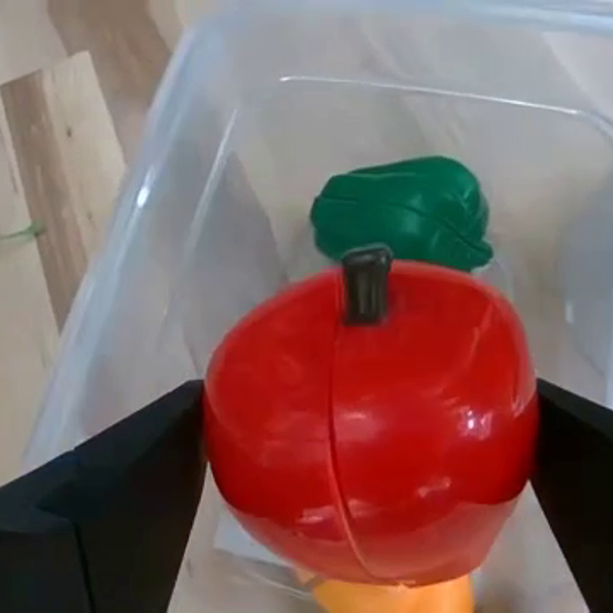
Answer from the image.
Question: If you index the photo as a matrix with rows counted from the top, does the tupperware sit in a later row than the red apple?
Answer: No

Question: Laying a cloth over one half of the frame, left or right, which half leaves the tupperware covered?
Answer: Left

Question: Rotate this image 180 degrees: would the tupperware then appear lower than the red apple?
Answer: Yes

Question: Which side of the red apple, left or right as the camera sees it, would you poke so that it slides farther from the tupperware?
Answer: Left

